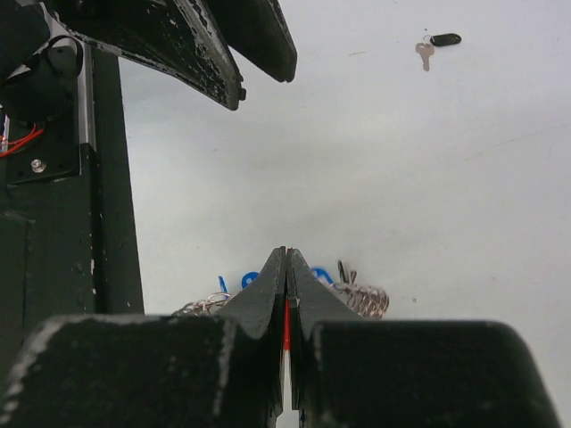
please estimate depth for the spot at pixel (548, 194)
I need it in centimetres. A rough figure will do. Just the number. 39
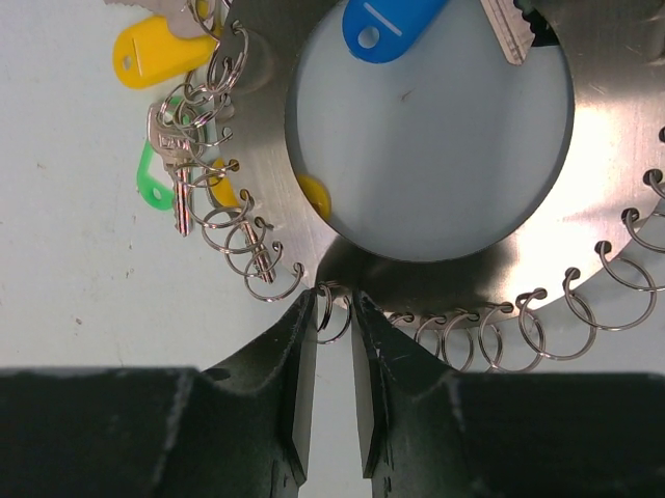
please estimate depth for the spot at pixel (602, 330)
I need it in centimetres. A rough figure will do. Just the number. 13
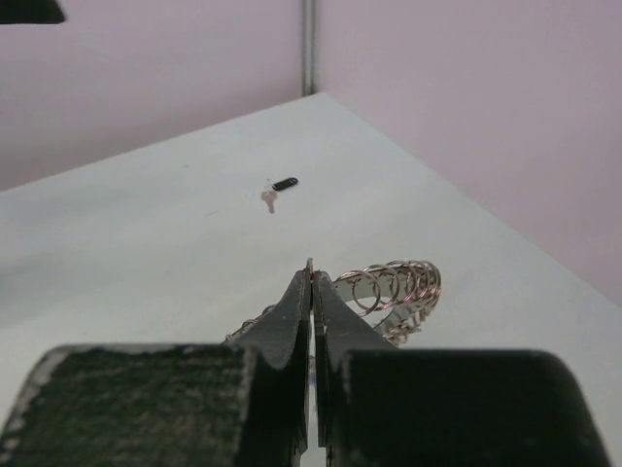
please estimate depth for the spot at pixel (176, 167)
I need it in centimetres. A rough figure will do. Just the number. 69
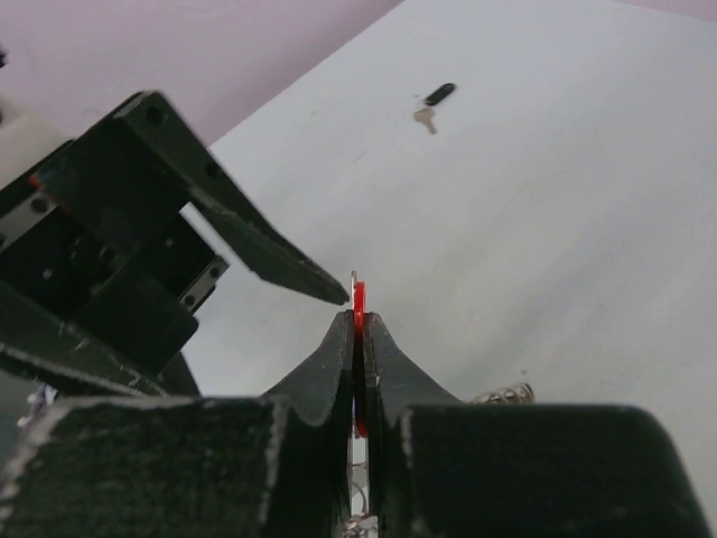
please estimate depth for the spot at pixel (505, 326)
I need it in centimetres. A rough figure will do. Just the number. 39
